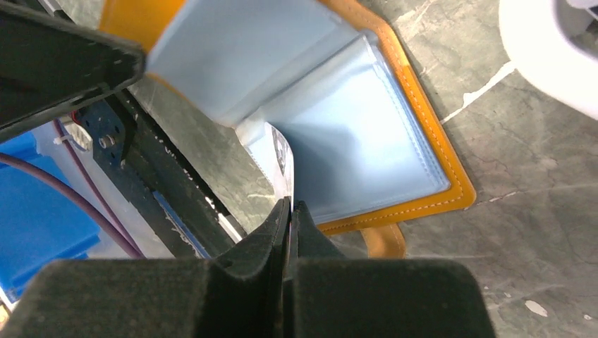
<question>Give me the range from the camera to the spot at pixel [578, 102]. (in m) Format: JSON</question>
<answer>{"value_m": 0.060}</answer>
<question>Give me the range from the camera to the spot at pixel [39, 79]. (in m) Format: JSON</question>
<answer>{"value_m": 0.100}</answer>
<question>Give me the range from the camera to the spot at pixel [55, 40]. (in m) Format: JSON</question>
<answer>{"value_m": 0.099}</answer>
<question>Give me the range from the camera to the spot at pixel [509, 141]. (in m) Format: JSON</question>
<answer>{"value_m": 0.107}</answer>
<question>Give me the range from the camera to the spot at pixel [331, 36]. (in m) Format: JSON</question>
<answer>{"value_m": 0.115}</answer>
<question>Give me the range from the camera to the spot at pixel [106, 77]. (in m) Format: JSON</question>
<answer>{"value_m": 0.109}</answer>
